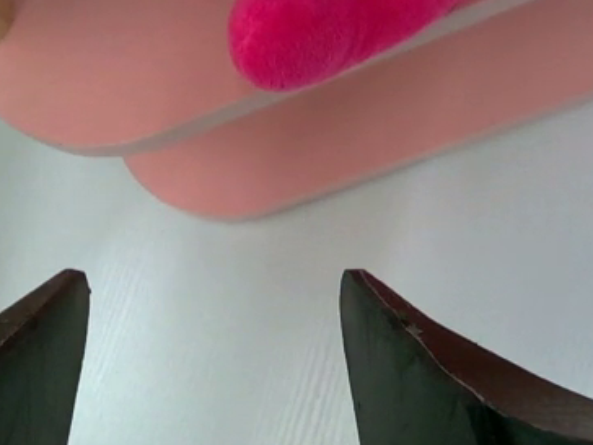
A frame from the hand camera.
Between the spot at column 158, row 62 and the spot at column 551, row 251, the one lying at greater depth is the spot at column 551, row 251.
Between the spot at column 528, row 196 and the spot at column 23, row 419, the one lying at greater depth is the spot at column 528, row 196.
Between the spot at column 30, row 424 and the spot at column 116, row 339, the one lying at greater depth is the spot at column 116, row 339.
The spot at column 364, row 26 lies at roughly 0.201m from the camera.
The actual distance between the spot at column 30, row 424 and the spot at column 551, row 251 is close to 0.353m.
